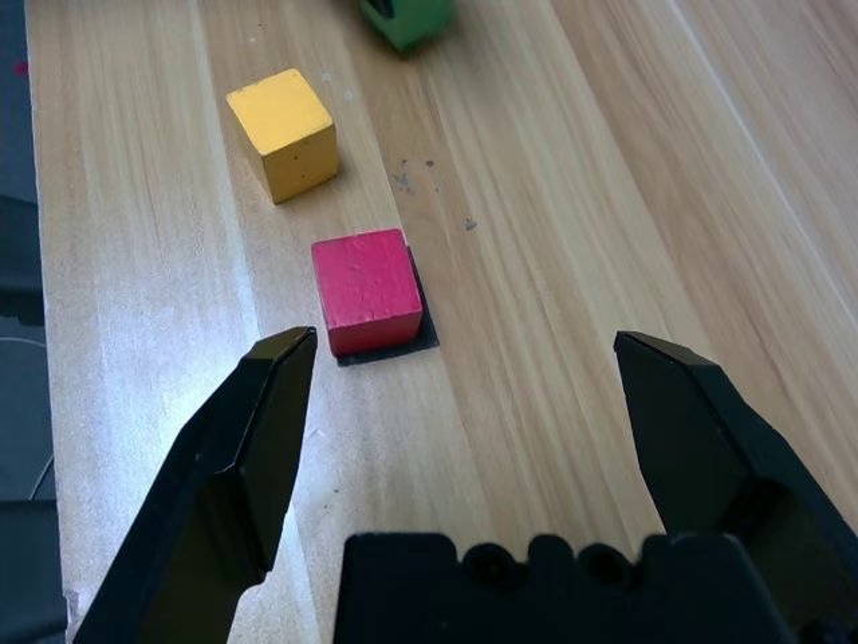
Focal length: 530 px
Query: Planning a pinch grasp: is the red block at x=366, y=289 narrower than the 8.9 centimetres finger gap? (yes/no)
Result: Yes.
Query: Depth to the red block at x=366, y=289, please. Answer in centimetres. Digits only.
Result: 22
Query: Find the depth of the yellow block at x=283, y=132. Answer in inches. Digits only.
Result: 9
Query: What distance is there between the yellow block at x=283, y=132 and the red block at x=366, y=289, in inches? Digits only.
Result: 3
